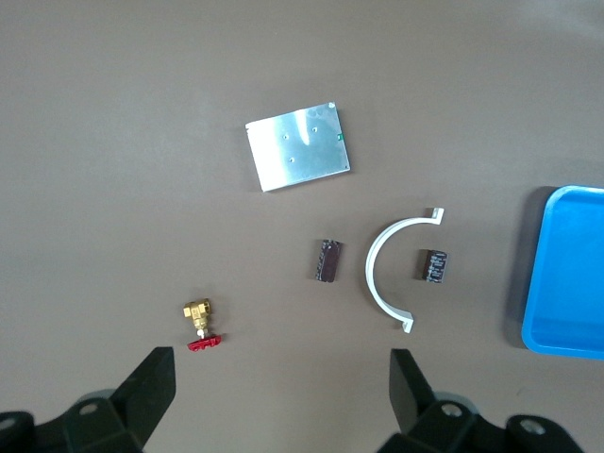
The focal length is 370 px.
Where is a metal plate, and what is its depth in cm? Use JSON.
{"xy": [298, 146], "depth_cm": 52.0}
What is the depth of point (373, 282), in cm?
58.4
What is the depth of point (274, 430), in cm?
61.6
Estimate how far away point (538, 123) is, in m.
0.555
